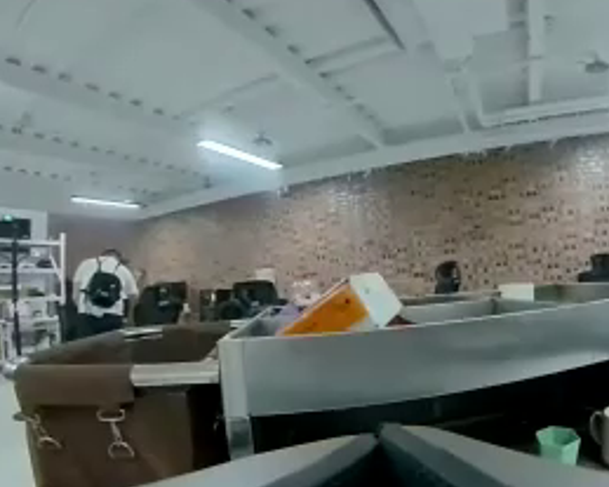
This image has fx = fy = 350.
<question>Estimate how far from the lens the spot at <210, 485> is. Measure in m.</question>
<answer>Approximately 0.076 m</answer>
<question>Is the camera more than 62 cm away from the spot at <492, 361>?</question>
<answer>No</answer>
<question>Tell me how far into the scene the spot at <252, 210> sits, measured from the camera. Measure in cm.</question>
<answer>Approximately 487.7 cm</answer>
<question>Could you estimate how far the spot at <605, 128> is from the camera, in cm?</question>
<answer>Approximately 270.3 cm</answer>
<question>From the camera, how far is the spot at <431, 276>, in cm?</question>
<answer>Approximately 365.3 cm</answer>
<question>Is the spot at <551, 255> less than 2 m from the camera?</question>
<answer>No</answer>
